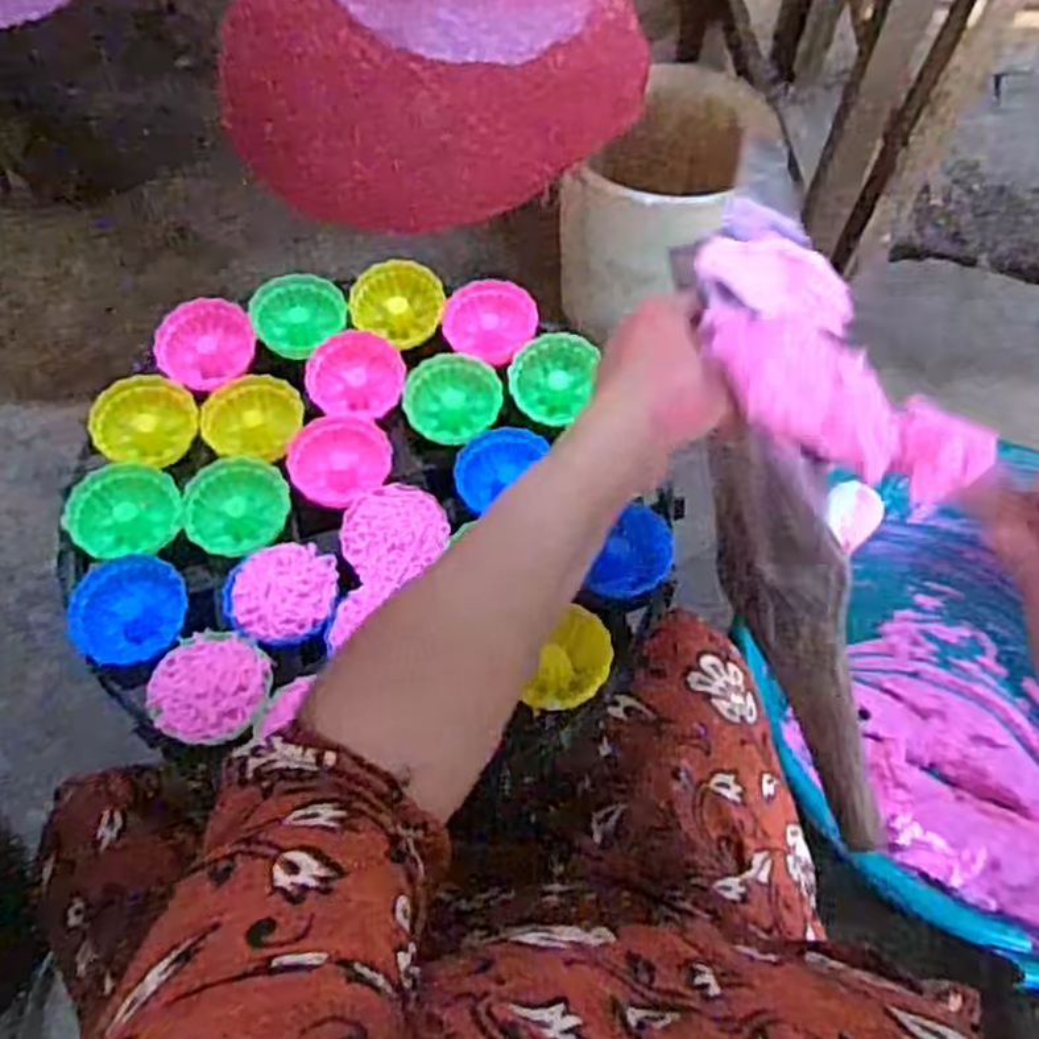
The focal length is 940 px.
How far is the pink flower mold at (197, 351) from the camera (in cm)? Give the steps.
Edges: (151, 347), (255, 347)
Actual size ~ 6.8 cm
Size in the image = 255 - 151 = 104 px
Distance = focal length * actual size / size in the image = 940 * 6.8 / 104 = 61.5 cm
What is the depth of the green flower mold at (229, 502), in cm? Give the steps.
Edges: (181, 506), (291, 506)
Actual size ~ 6.5 cm
Size in the image = 291 - 181 = 110 px
Distance = focal length * actual size / size in the image = 940 * 6.5 / 110 = 55.5 cm
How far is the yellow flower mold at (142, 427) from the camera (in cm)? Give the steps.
Edges: (86, 423), (198, 423)
Actual size ~ 6.9 cm
Size in the image = 198 - 86 = 112 px
Distance = focal length * actual size / size in the image = 940 * 6.9 / 112 = 57.9 cm
